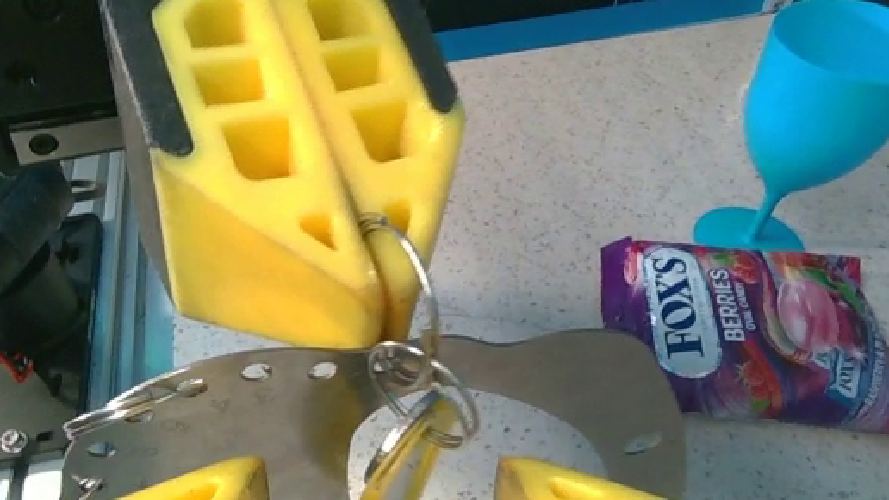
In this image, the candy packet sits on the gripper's right.
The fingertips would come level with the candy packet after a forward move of 10.2 inches.
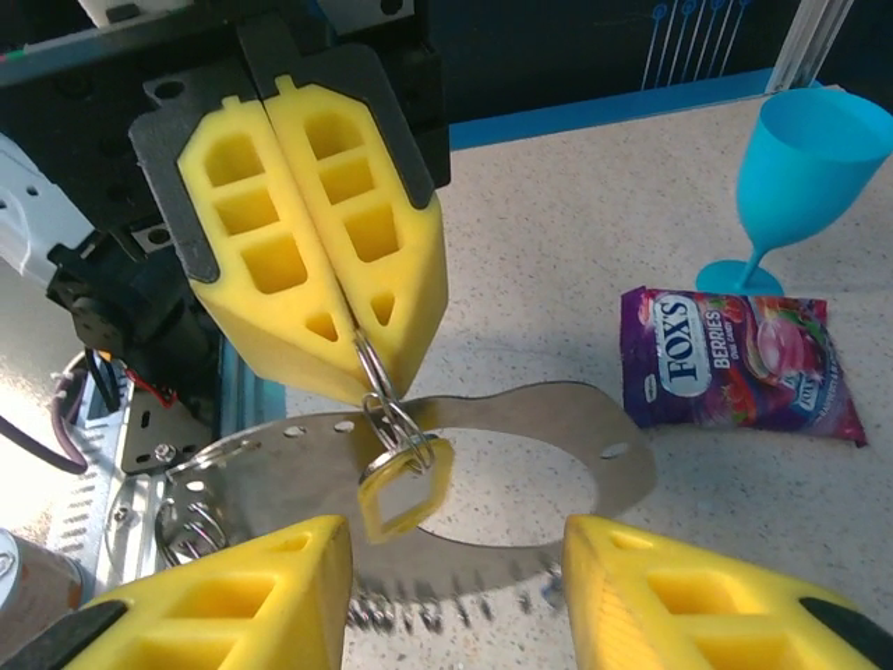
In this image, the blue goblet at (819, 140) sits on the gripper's right.
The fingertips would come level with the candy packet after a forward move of 11.4 inches.
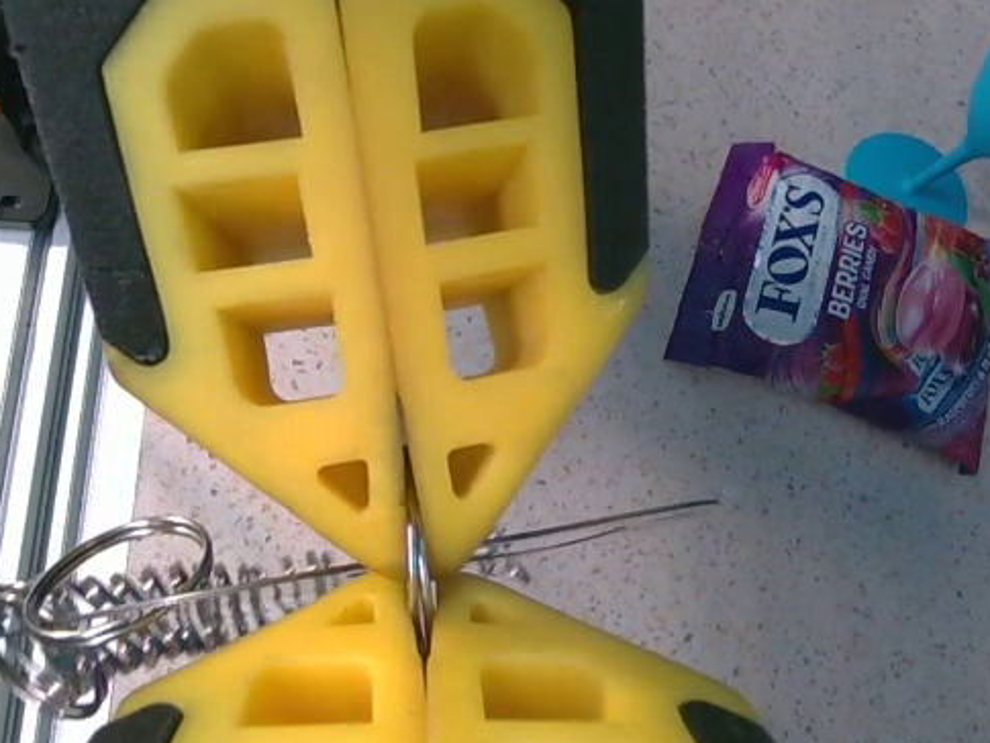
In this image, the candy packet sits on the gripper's right.
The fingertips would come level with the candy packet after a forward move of 11.5 inches.
